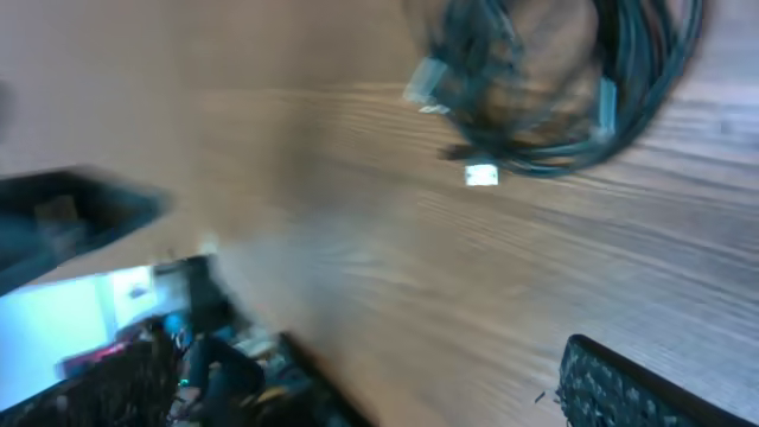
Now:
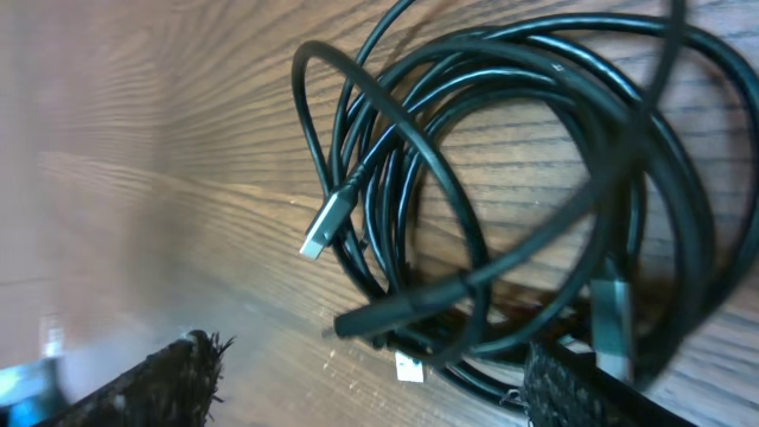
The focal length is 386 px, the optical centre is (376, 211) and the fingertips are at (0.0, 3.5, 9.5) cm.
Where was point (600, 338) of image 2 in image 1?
[602, 116]
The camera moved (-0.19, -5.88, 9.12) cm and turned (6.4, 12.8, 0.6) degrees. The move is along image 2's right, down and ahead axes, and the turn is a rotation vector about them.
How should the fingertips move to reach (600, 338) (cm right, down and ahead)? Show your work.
Same point in image 1: (602, 116)
Lens distortion: small
Without the rotation = (602, 116) rotated by (-6.4, -12.8, -0.6) degrees = (494, 166)
Parallax in y = 166 - 338 = -172 px
Pixels from centre = 166 - 211 = -45 px
Depth = (focal length × move down - pixels from centre × move ahead) / parallax = (386 × (-5.88) - (-45) × 9.12) / (-172) = (-2269.68 - (-410.4)) / (-172) = -1859.28 / (-172) = 10.8 cm
Right of the camera = (x - centre x) × depth / focal length = (600 - 376) × 10.8 / 386 = 6.3 cm
Down from the camera = (y - centre y) × depth / focal length = (338 - 211) × 10.8 / 386 = 3.6 cm
Offset = (right, down, depth) - fingertips = (6.3, 3.6, 10.8) - (0.0, 3.5, 9.5) = (6.3, 0.1, 1.3) cm
Would closing now pinch that exact spot? no
